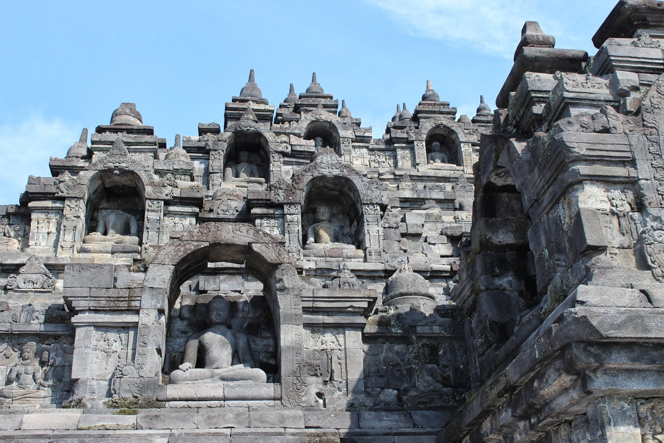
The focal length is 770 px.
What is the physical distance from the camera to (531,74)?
10570 mm

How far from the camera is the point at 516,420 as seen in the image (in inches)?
337

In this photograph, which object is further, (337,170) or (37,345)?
(337,170)

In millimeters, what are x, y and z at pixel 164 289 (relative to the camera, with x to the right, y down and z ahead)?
(-2459, 996, 11234)

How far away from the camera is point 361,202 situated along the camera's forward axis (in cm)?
1845

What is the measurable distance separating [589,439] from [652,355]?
3.43 ft

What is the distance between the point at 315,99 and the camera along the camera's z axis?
1123 inches

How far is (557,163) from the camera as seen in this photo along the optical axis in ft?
29.3

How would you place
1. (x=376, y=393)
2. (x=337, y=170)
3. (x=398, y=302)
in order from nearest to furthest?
(x=376, y=393)
(x=398, y=302)
(x=337, y=170)

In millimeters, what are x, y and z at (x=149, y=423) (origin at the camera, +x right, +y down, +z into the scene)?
(-2391, 2642, 10031)

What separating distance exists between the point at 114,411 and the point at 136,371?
0.67m

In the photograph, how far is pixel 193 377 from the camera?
10844mm

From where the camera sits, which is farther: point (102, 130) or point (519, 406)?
point (102, 130)

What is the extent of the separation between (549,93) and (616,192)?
2.18 m

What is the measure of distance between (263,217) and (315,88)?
1179 cm

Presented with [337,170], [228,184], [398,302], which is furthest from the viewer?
[228,184]

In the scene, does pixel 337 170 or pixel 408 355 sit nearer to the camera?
pixel 408 355

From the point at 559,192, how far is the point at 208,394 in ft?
17.7

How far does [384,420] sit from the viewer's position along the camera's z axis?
34.8 feet

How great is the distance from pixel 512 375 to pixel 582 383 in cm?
104

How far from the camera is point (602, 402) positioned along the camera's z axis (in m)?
7.38

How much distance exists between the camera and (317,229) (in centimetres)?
1869

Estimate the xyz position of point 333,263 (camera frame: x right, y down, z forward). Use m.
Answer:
(0.04, 0.96, 17.50)
